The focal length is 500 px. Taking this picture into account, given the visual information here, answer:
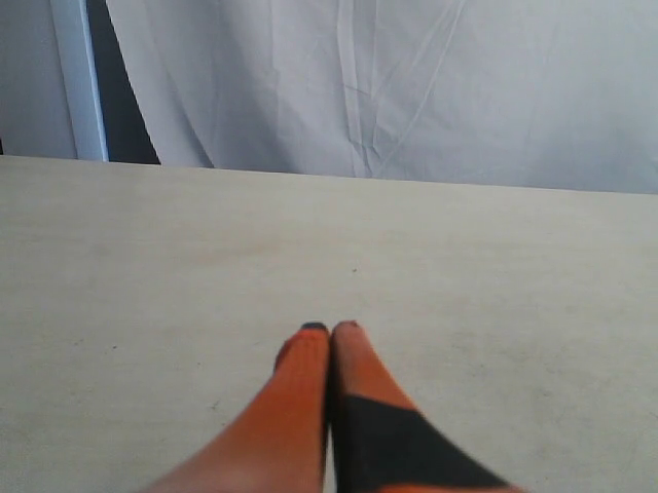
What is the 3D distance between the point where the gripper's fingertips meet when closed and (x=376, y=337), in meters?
0.299

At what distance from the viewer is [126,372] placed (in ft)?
1.180

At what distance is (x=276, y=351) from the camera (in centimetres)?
38.8

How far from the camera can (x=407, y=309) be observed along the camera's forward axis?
0.446m

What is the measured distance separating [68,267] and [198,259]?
115 millimetres

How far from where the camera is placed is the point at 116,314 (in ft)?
1.357

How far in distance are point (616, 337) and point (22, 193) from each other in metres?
0.632

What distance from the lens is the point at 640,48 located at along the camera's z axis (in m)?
0.757

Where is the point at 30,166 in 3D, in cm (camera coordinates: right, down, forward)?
(-38.3, -7.3, 66.0)

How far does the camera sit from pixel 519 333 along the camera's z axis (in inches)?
16.78

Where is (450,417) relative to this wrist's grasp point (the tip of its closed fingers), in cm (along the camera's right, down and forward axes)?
(8.1, 9.9, 22.3)

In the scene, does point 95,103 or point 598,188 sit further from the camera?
point 95,103

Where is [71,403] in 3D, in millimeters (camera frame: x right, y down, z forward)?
(-167, 117, 333)

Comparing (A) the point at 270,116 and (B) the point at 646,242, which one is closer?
(B) the point at 646,242

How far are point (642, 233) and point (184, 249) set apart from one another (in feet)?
1.711

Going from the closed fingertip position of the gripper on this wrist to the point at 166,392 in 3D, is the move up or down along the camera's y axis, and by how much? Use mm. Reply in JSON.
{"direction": "down", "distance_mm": 83}

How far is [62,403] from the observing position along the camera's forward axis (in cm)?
33.3

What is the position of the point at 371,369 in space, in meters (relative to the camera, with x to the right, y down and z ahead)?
(0.008, 0.027, 0.093)

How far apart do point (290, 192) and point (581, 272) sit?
1.121ft

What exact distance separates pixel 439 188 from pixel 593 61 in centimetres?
32.6

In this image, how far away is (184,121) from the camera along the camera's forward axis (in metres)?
0.847

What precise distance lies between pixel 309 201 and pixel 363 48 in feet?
0.918

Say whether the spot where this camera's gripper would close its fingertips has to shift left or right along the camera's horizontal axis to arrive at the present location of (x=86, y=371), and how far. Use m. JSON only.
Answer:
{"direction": "left", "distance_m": 0.170}

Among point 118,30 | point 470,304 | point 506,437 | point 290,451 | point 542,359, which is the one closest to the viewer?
point 290,451

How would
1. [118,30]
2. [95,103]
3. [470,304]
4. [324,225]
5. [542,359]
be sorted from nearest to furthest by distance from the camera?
[542,359] < [470,304] < [324,225] < [118,30] < [95,103]

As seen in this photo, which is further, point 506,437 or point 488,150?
point 488,150

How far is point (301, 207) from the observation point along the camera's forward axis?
608 millimetres
